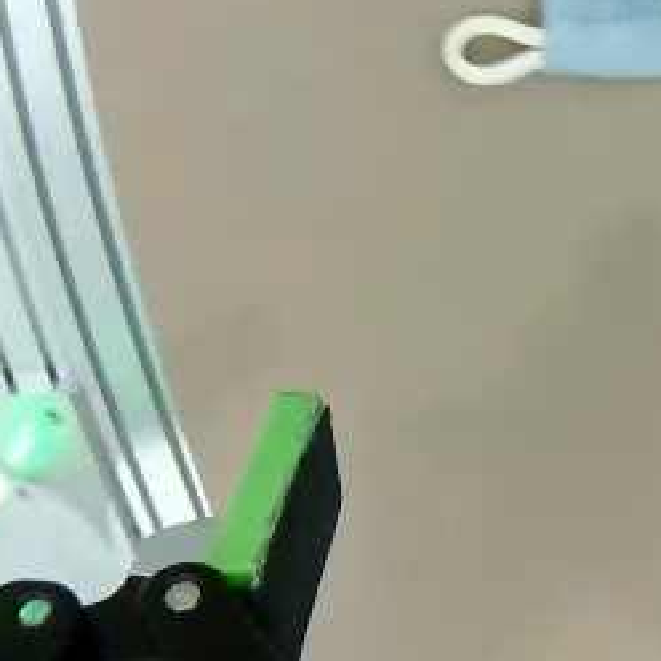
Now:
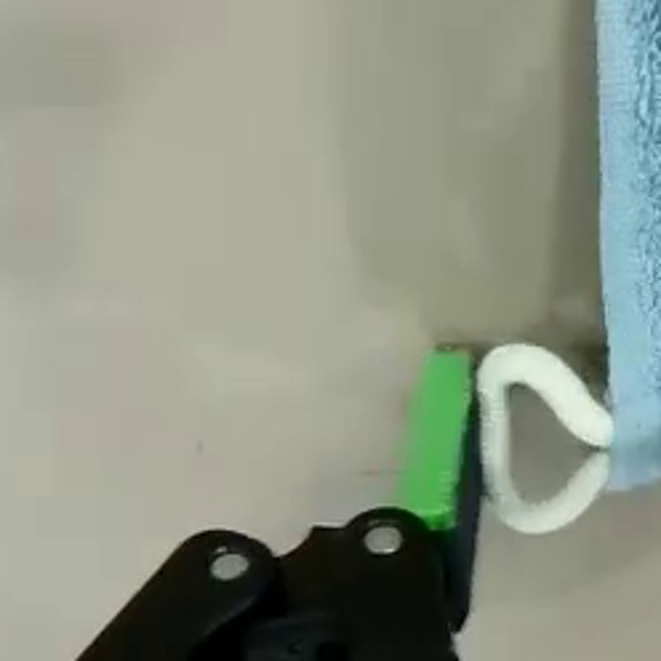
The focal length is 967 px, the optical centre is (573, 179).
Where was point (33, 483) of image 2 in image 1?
[223, 149]
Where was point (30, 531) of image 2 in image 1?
[214, 189]
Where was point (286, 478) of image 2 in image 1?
[384, 112]
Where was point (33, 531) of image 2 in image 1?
[216, 188]
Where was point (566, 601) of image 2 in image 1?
[542, 183]
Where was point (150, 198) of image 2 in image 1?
out of view
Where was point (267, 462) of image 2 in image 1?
[373, 103]
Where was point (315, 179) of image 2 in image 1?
out of view
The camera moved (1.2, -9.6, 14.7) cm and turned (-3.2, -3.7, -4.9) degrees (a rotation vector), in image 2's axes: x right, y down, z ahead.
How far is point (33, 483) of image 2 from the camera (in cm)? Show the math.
Match in image 1: (223, 149)
Lens distortion: too large to triangulate
Estimated depth ≈ 16.2 cm
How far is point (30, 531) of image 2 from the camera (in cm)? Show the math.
Match in image 1: (214, 189)
Lens distortion: too large to triangulate
Estimated depth ≈ 16.7 cm
